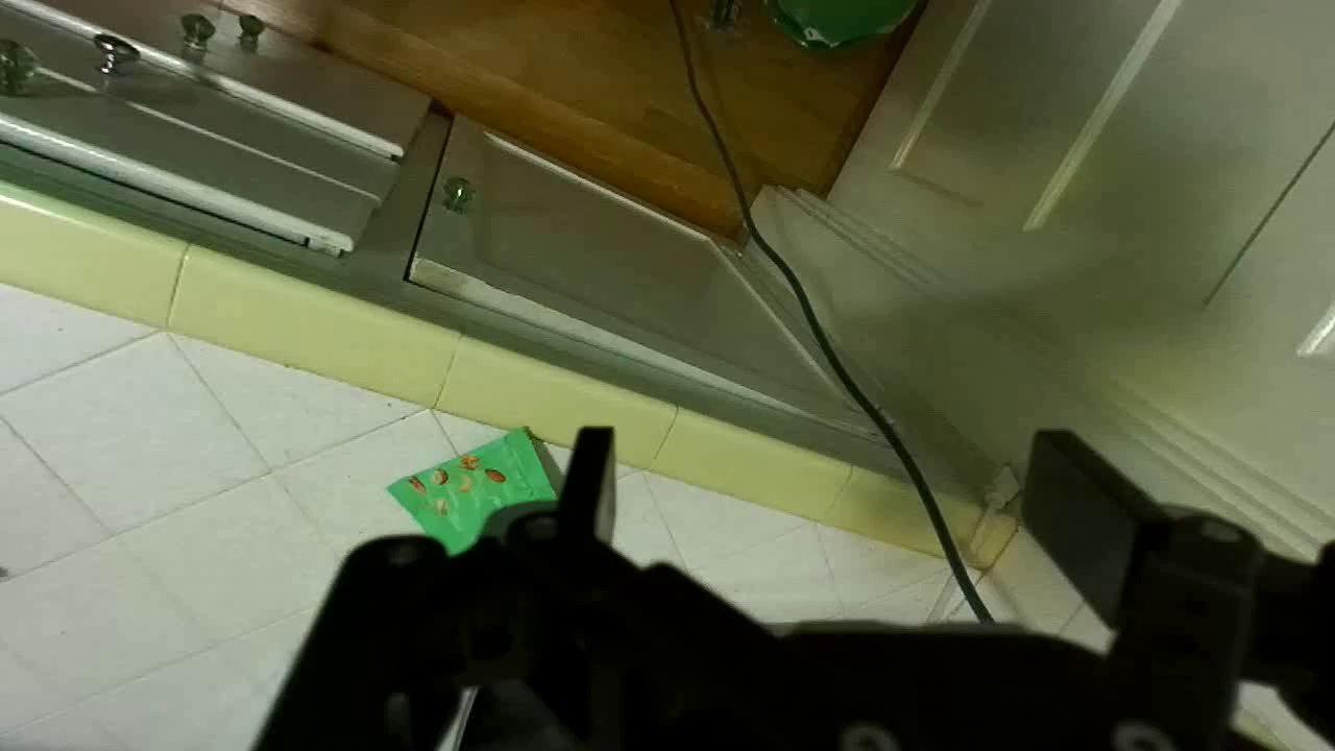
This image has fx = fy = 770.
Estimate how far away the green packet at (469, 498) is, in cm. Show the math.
Actual size ~ 9.8 cm
Opposite edges: (417, 522), (542, 465)
Apparent size = sqrt((542 - 417)**2 + (522 - 465)**2) = 137 px
Depth = focal length * actual size / apparent size = 770 * 9.8 / 137 = 55.1 cm
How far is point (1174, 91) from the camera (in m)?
0.78
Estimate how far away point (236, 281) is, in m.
0.44
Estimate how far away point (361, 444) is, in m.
0.50
